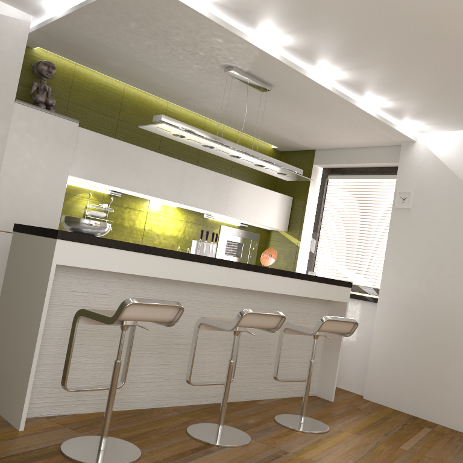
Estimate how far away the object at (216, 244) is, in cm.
604.9
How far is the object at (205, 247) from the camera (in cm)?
598.9
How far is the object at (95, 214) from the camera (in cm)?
506.8
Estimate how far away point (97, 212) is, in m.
5.04
